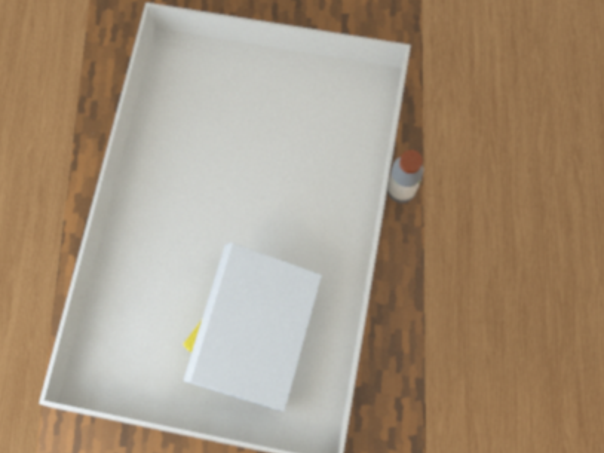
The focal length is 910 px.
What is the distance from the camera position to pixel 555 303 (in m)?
1.942

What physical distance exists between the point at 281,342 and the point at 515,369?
82.8cm

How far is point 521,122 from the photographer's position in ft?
6.722

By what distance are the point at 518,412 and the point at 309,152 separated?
827 mm

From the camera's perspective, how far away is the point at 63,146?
203.0 centimetres

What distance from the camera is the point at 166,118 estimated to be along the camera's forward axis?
4.521 feet

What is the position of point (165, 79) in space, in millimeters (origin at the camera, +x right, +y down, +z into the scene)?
(-211, -228, 1395)

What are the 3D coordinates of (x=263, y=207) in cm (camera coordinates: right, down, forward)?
(-5.7, -2.9, 134.1)

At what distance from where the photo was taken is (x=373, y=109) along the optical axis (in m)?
1.383

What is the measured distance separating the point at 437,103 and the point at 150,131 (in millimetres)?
881

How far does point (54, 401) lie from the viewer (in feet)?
4.090

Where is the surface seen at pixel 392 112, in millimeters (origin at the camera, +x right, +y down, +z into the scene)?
(137, -173, 1382)

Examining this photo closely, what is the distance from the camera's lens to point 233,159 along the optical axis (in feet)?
4.464

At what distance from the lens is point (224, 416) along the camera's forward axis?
4.140 ft

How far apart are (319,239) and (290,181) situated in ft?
0.323

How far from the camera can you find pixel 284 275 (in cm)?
124.8
